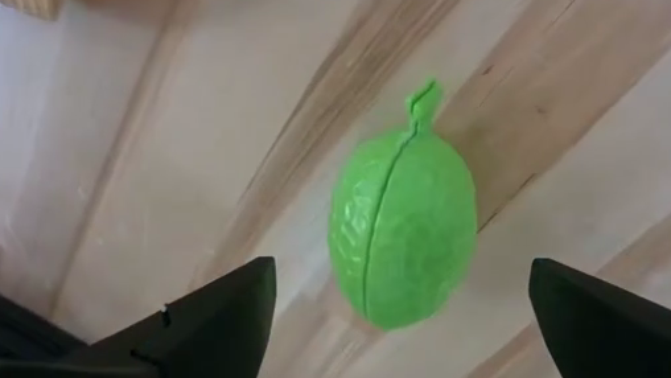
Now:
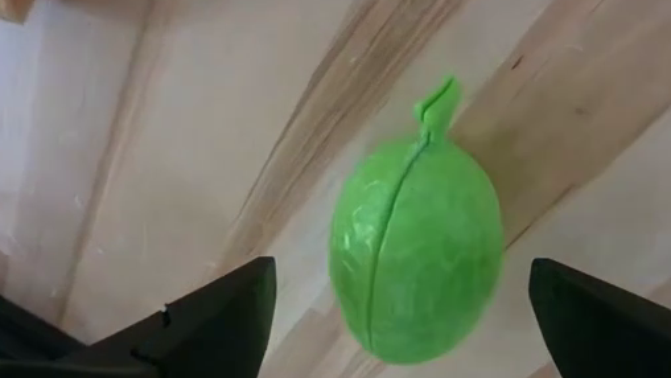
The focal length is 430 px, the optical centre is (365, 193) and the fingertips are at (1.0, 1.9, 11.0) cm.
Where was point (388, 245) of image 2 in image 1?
[383, 216]
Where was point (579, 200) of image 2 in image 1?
[540, 186]
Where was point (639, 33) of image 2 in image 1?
[586, 47]
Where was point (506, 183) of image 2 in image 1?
[480, 169]
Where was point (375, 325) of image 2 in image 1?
[370, 290]
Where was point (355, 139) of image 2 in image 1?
[348, 134]
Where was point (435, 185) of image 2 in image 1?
[422, 166]
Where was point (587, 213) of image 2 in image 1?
[547, 197]
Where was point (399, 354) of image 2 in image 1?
[389, 316]
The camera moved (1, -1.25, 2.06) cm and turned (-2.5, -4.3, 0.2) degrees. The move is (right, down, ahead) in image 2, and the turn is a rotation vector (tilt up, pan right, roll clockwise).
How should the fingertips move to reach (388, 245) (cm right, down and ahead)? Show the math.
Match in image 1: (383, 216)
Lens distortion: small
Without the rotation = (383, 216) rotated by (2.5, 4.3, -0.2) degrees = (415, 197)
Disparity in y = 197 - 245 = -48 px
Pixels from centre = 197 - 193 = 4 px
Depth = (focal length × move down - pixels from centre × move ahead) / disparity = (430 × (-1.25) - 4 × 2.06) / (-48) = (-537.5 - 8.24) / (-48) = -545.74 / (-48) = 11.4 cm
Right of the camera = (x - centre x) × depth / focal length = (388 - 365) × 11.4 / 430 = 0.6 cm
Down from the camera = (y - centre y) × depth / focal length = (245 - 193) × 11.4 / 430 = 1.4 cm
From the fingertips = (right, down, depth) - fingertips = (0.6, 1.4, 11.4) - (1.0, 1.9, 11.0) = (-0.4, -0.5, 0.4) cm
Between the fingers? maybe
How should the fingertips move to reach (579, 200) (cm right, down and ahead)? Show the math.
Match in image 1: (540, 186)
Lens distortion: small
Without the rotation = (540, 186) rotated by (2.5, 4.3, -0.2) degrees = (579, 166)
Disparity in y = 166 - 200 = -34 px
Pixels from centre = 166 - 193 = -27 px
Depth = (focal length × move down - pixels from centre × move ahead) / disparity = (430 × (-1.25) - (-27) × 2.06) / (-34) = (-537.5 - (-55.62)) / (-34) = -481.88 / (-34) = 14.2 cm
Right of the camera = (x - centre x) × depth / focal length = (579 - 365) × 14.2 / 430 = 7.1 cm
Down from the camera = (y - centre y) × depth / focal length = (200 - 193) × 14.2 / 430 = 0.2 cm
From the fingertips = (right, down, depth) - fingertips = (7.1, 0.2, 14.2) - (1.0, 1.9, 11.0) = (6.1, -1.7, 3.2) cm
Between the fingers? no
